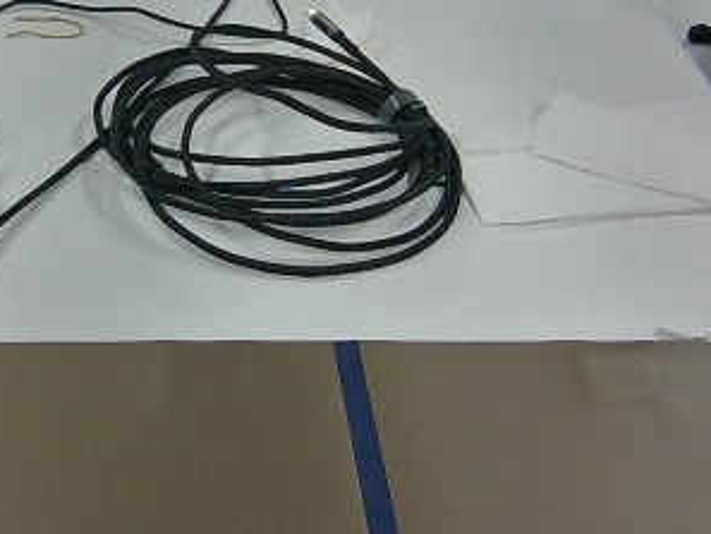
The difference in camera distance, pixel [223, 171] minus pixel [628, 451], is 227 mm.
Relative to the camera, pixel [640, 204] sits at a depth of 671 mm.
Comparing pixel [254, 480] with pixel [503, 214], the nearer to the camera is pixel [254, 480].
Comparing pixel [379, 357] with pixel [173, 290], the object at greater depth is pixel [173, 290].
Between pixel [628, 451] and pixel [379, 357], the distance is 96 mm.
